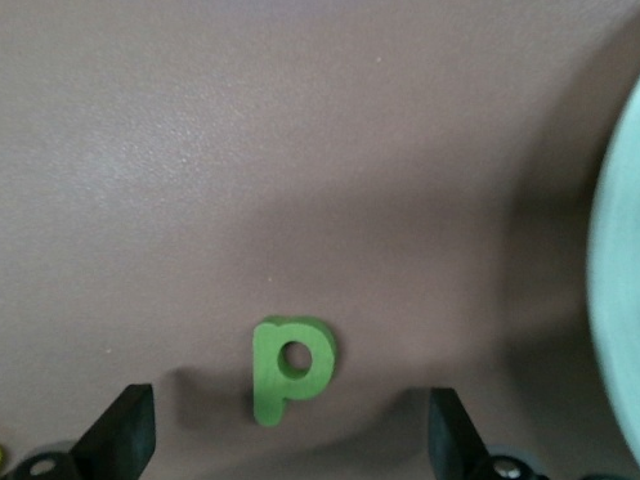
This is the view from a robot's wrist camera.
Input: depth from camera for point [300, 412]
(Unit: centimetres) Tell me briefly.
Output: It's roughly 16.0 cm from the lens.
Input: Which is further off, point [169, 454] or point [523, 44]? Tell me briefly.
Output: It would be point [169, 454].
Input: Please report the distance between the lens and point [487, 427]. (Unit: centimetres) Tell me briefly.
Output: Point [487, 427] sits about 15.5 cm away.
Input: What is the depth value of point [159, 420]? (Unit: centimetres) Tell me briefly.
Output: It's 16.3 cm away.
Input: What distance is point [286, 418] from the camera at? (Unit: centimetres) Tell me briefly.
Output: Maybe 16.0 cm.
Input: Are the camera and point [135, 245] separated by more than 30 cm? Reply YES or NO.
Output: NO
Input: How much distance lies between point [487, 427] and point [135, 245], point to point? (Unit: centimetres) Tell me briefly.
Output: Roughly 12.3 cm.
